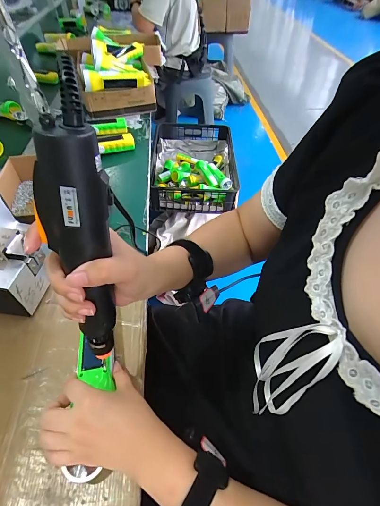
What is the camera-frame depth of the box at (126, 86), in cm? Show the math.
Edge pixels: (77, 62), (161, 62)
Real size parallel to the image plane ~ 27.6 cm
Size in pixels = 161 - 77 = 84 px
Focal length ~ 280 px
Distance = focal length * real size / size in pixels = 280 * 27.6 / 84 = 92.0 cm
